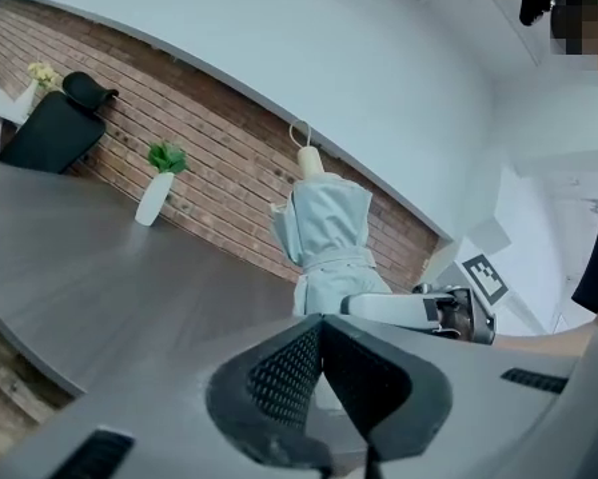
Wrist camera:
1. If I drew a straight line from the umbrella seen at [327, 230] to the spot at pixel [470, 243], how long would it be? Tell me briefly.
The umbrella seen at [327, 230] and the spot at pixel [470, 243] are 1435 millimetres apart.
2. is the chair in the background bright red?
No, the chair is black.
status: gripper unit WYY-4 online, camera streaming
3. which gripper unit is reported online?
WYY-4
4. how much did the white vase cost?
Can't tell from a photo.
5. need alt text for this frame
Tilted wrist-camera view of a gripper near a folded pale blue umbrella, with a table and brick wall behind.
